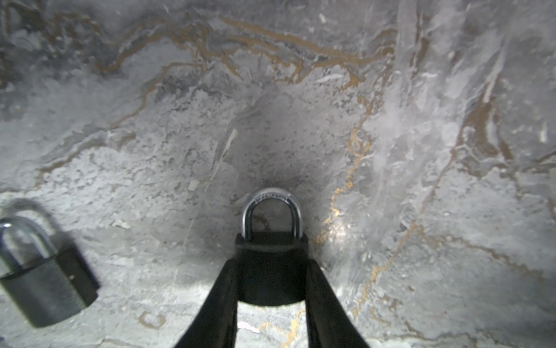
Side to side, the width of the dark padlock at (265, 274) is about 3.1 cm.
